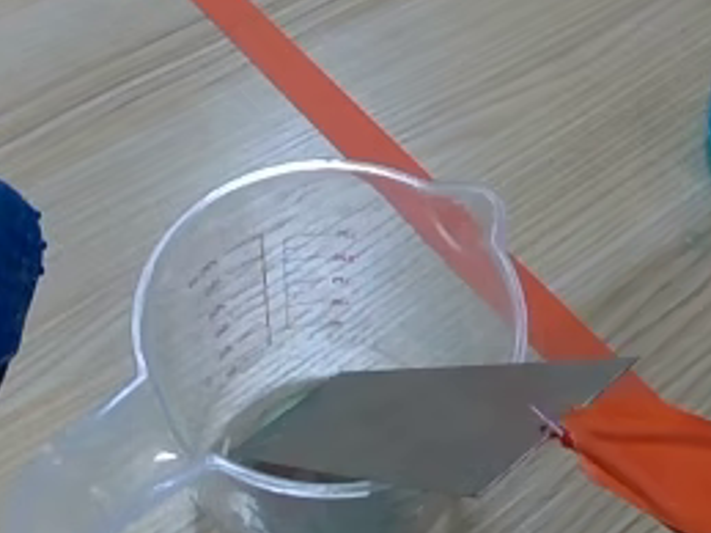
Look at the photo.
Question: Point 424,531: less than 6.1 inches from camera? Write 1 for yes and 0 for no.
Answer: 0

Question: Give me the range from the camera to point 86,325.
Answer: The camera is 14.1 inches from point 86,325.

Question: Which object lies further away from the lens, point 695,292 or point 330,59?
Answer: Looks like point 330,59.

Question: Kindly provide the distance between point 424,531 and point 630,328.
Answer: Somewhere around 4.1 inches.

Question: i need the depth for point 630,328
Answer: That's 14.2 inches.

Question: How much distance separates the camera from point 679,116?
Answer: Around 16.5 inches.

